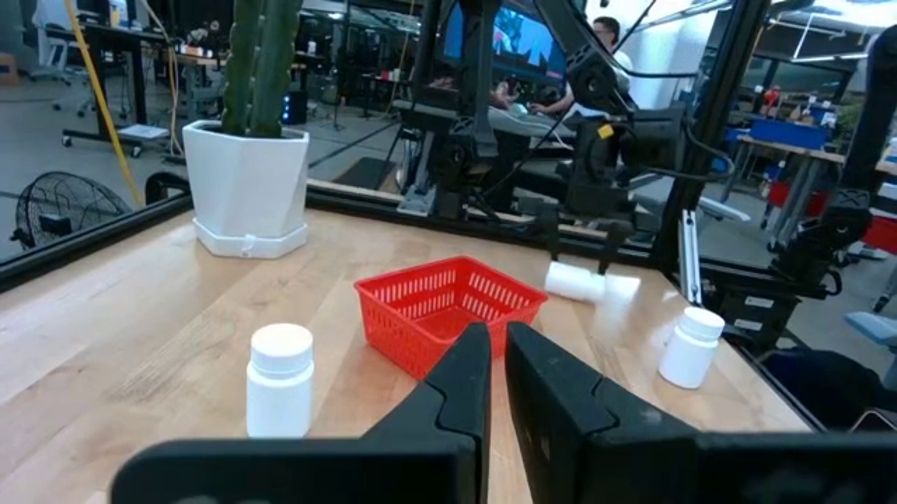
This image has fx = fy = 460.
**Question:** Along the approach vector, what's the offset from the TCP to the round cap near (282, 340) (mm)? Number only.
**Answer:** 147

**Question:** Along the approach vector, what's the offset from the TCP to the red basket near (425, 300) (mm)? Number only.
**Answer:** 328

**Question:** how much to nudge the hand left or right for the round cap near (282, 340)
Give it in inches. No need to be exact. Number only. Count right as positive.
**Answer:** -5

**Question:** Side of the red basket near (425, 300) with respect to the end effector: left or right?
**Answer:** left

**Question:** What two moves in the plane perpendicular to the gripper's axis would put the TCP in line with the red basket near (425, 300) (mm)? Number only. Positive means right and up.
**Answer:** -39, -147

